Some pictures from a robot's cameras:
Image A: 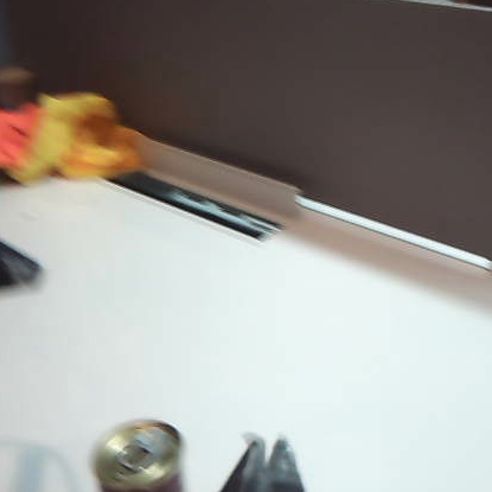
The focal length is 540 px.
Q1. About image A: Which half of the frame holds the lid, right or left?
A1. left

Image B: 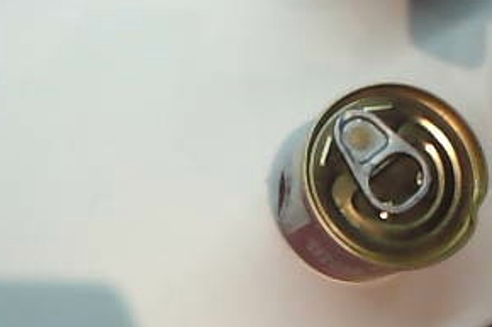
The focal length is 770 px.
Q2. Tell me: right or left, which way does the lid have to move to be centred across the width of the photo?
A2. left

